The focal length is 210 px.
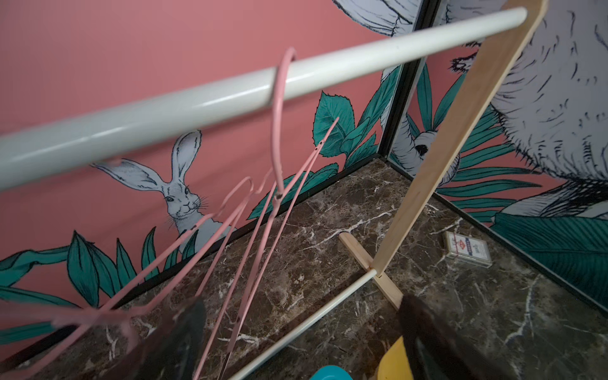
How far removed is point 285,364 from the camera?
1.240 ft

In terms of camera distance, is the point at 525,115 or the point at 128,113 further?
the point at 525,115

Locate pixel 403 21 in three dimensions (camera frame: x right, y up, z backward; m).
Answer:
(0.259, 0.376, -0.522)

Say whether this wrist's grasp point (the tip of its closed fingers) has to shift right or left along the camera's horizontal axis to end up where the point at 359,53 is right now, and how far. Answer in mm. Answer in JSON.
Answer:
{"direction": "right", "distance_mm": 28}

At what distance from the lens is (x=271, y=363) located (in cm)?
37.9

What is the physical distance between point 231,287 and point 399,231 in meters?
0.36

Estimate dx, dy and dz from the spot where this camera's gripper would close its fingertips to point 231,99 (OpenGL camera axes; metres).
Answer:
(-0.024, 0.079, 0.018)

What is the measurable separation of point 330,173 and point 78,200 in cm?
58.4

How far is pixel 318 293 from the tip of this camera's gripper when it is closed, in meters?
0.40

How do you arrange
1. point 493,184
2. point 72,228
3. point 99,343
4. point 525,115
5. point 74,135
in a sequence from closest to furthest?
point 74,135, point 72,228, point 99,343, point 525,115, point 493,184

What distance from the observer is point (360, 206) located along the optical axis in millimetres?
604

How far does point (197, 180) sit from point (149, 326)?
28.5 cm

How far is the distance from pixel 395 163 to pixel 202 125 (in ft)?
2.71

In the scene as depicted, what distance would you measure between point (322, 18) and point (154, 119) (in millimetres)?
447

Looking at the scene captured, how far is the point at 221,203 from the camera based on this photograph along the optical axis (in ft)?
1.67

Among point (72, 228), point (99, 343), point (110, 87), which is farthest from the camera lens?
point (99, 343)

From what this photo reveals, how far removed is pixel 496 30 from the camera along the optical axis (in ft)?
0.49

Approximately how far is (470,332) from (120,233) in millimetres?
694

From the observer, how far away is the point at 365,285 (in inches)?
18.15

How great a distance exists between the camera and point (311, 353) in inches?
15.20

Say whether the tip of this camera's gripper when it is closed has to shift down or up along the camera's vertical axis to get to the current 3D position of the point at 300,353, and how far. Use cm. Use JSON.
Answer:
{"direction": "down", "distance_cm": 23.8}

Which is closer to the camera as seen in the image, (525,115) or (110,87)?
(110,87)

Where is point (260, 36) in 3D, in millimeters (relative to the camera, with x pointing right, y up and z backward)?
(-65, 237, -364)

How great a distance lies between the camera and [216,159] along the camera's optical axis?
1.458 ft

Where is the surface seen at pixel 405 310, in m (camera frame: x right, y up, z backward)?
(0.047, -0.052, -0.093)

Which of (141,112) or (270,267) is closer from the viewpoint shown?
(141,112)

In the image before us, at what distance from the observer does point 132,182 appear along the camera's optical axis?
37.2 cm
